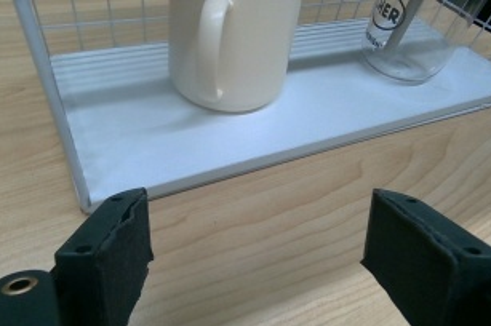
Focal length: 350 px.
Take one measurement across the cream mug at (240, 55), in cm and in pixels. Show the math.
Real span ≈ 7.8 cm
Endpoints: (170, 55), (288, 55)
Apparent span = 288 - 170 = 118 px
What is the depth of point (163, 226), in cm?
19.7
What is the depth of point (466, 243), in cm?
7.1
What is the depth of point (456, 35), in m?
0.262
